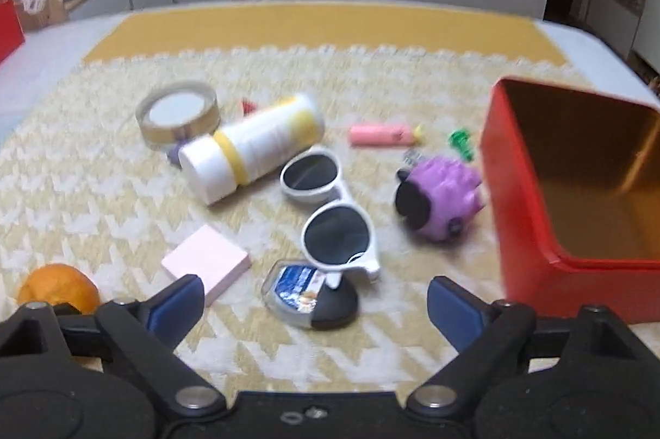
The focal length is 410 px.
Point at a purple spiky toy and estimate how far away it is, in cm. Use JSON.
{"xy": [437, 203], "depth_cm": 23.3}
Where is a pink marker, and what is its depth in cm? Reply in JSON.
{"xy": [380, 135], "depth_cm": 32.2}
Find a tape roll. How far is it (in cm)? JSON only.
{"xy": [178, 118], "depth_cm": 33.5}
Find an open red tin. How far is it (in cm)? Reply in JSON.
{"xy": [608, 196], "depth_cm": 28.7}
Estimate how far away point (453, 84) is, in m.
0.400
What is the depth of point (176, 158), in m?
0.311
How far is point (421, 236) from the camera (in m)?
0.261
